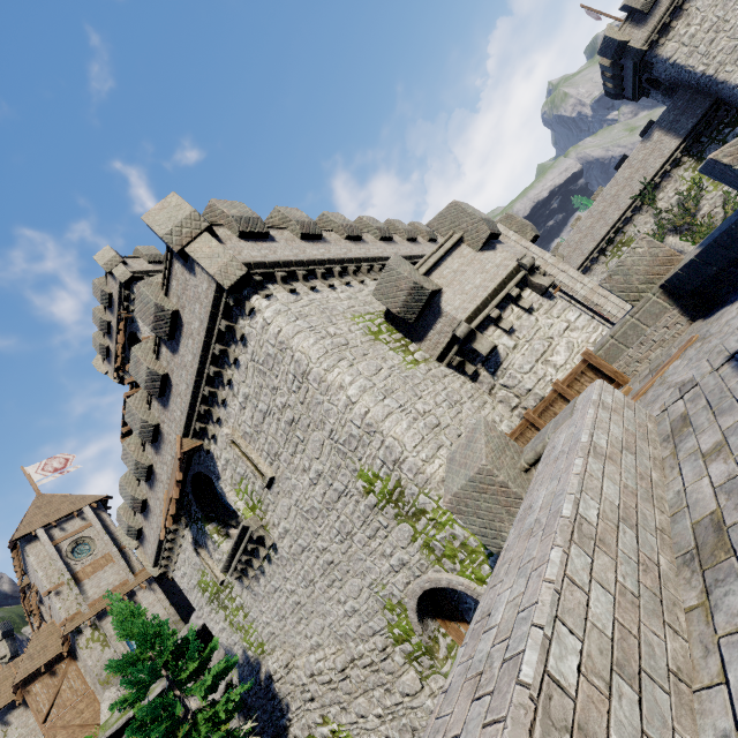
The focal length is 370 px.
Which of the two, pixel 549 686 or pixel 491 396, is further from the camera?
pixel 491 396

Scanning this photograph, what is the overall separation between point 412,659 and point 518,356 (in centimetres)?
1002

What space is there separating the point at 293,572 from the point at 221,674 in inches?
226

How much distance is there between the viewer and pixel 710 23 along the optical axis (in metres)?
25.5

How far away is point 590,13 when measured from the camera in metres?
31.1

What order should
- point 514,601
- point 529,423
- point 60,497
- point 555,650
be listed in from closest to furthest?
1. point 555,650
2. point 514,601
3. point 529,423
4. point 60,497

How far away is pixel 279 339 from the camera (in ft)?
36.0

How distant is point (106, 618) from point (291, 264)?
33440 millimetres

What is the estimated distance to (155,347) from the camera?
48.1 ft

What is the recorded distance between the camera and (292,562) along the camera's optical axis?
13797 mm

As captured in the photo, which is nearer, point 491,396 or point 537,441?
point 537,441

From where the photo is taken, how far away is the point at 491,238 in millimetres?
13016

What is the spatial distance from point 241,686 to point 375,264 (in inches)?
709

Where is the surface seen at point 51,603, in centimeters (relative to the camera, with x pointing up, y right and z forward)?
(-1867, -2528, 2936)

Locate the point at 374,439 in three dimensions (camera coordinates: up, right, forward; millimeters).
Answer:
(-1901, 139, 9891)

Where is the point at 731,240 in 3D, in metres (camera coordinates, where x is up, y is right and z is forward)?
(2.28, 6.43, 6.54)

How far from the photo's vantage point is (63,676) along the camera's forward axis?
2786 centimetres

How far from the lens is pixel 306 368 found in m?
10.6

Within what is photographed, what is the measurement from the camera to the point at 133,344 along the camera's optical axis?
29.3 metres

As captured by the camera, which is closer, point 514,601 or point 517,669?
point 517,669

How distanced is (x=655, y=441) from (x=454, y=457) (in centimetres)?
336

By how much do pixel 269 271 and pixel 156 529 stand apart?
16.4 metres

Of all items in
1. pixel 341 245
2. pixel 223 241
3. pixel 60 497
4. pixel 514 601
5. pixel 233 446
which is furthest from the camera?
pixel 60 497
